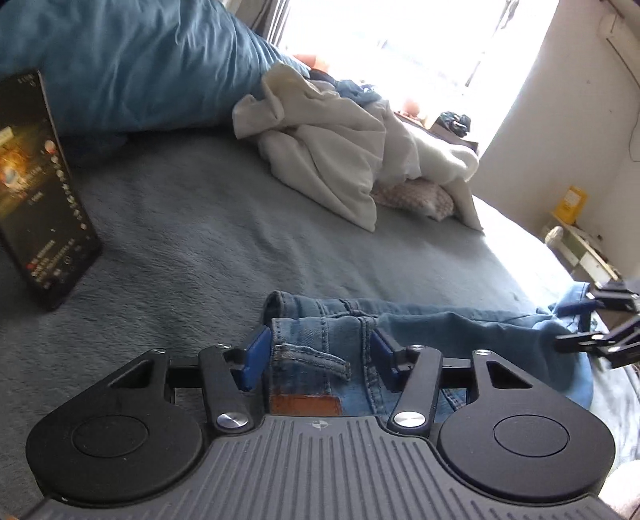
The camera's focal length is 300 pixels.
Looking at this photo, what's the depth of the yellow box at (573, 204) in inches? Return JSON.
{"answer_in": 58.9}
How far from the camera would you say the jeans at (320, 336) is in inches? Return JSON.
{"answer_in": 6.4}
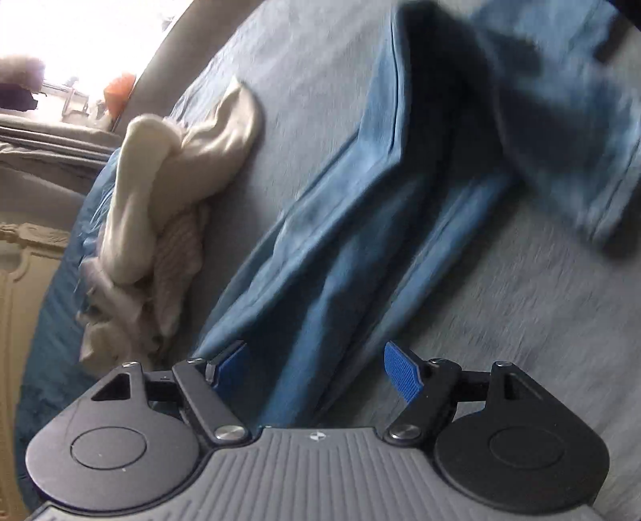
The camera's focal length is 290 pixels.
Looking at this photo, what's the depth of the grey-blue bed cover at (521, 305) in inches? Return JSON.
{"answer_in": 6.2}
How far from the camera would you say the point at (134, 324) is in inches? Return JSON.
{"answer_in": 15.8}
